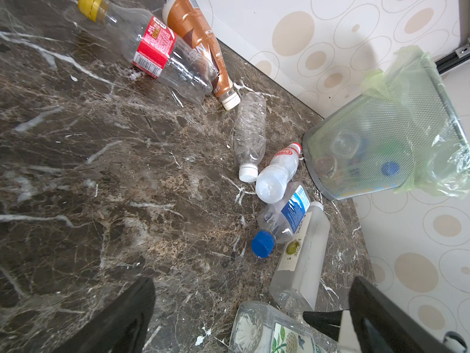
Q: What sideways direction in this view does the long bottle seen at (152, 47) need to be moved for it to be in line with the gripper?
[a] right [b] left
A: [a]
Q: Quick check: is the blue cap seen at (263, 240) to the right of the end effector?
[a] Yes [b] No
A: [a]
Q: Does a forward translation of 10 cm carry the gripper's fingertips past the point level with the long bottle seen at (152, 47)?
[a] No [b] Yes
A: [a]
